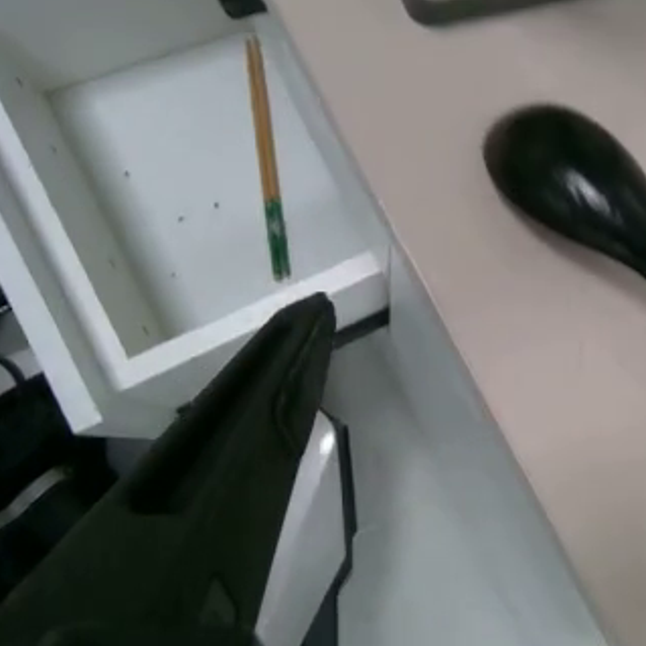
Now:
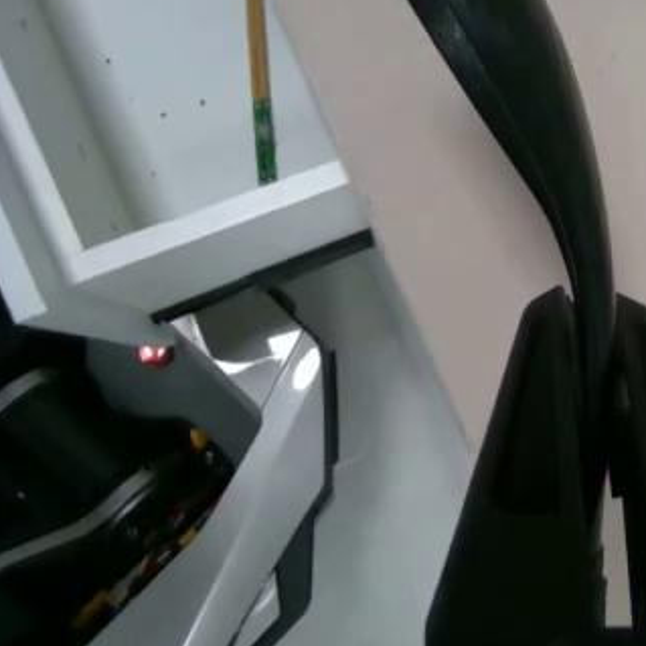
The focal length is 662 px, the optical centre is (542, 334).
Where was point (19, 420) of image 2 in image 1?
[41, 519]
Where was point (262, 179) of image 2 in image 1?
[276, 272]
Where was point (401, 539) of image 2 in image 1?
[418, 605]
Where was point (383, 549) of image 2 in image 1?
[401, 617]
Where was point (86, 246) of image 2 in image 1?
[129, 353]
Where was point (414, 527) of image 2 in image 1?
[429, 592]
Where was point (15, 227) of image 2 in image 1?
[68, 344]
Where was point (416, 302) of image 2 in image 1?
[496, 411]
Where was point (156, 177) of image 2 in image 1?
[176, 277]
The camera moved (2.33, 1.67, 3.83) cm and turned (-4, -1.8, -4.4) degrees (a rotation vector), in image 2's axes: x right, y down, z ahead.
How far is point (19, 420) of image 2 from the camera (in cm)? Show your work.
Same point in image 1: (41, 519)
Lens distortion: small
Without the rotation = (41, 519) rotated by (4, 1.8, 4.4) degrees = (70, 430)
Shift in x = 70 − 19 = 51 px
Pixels from centre = 70 − 542 = -472 px
Depth = (focal length × move right − pixels from centre × move ahead) / shift = (662 × 2.33 − (-472) × 3.83) / 51 = (1542.46 − (-1807.76)) / 51 = 3350.22 / 51 = 65.7 cm
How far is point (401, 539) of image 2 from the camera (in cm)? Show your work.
Same point in image 1: (418, 605)
Lens distortion: small
Without the rotation = (418, 605) rotated by (4, 1.8, 4.4) degrees = (424, 542)
Shift in x = 424 − 401 = 23 px
Pixels from centre = 424 − 542 = -118 px
Depth = (focal length × move right − pixels from centre × move ahead) / shift = (662 × 2.33 − (-118) × 3.83) / 23 = (1542.46 − (-451.94)) / 23 = 1994.4 / 23 = 86.7 cm
